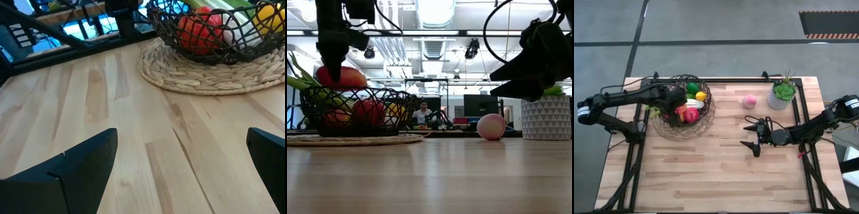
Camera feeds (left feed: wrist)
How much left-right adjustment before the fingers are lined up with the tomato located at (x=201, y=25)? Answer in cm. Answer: 3.8 centimetres right
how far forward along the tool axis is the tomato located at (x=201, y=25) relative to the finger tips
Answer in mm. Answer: about 239 millimetres
